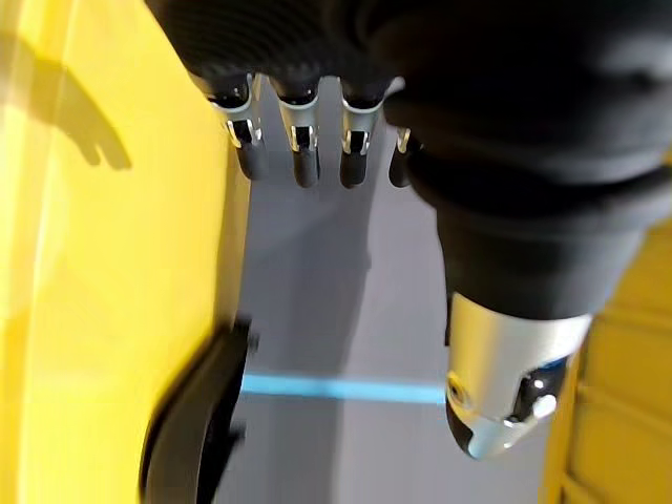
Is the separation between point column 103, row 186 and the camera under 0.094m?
no
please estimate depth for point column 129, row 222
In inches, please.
The depth is 7.4in.
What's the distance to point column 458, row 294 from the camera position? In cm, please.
The depth is 7.7cm.
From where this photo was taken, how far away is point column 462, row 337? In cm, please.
Depth: 8.1cm.
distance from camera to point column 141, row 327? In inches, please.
It's roughly 8.4in from the lens.
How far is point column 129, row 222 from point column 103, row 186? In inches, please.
Estimated: 1.2in.
